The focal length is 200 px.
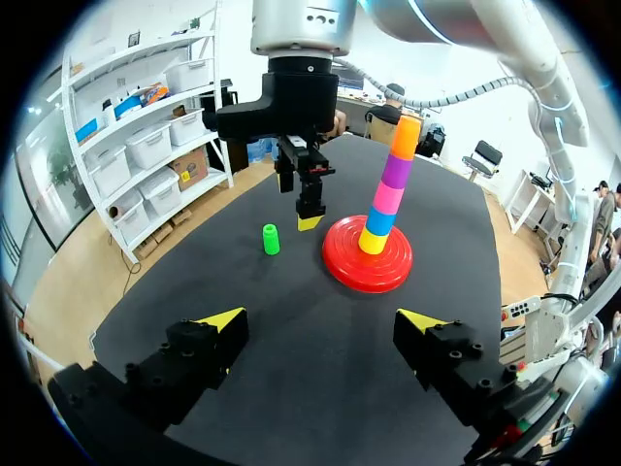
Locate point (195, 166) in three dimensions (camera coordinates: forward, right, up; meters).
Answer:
(1.394, -1.033, 0.586)

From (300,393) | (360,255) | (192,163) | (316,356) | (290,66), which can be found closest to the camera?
(290,66)

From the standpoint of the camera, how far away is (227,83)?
1.292 meters

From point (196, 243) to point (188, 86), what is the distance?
1282mm

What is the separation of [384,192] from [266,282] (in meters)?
0.231

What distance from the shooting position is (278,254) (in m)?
0.365

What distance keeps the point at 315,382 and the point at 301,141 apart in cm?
28.3

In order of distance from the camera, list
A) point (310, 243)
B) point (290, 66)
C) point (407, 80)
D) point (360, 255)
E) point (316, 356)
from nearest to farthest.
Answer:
point (290, 66)
point (316, 356)
point (360, 255)
point (310, 243)
point (407, 80)

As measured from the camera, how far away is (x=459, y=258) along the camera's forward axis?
0.390 meters

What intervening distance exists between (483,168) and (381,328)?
1776 millimetres

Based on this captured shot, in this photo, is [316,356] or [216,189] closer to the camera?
[316,356]

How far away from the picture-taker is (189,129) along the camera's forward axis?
1106mm

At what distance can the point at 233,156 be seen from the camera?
5.622ft

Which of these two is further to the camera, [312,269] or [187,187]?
[187,187]

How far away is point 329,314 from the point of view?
294 mm

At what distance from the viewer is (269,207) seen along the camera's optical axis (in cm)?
45.5

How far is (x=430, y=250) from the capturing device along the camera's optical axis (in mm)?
400

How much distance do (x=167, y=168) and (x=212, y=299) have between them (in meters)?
1.504

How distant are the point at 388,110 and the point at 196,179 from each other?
1.771 meters

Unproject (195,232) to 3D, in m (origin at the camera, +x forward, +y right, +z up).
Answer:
(0.382, -0.269, 0.010)

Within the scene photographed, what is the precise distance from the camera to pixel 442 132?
6.226 ft

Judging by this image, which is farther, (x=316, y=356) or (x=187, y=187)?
(x=187, y=187)

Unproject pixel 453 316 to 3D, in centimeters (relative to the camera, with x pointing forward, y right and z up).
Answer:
(29.2, 24.1, -14.4)
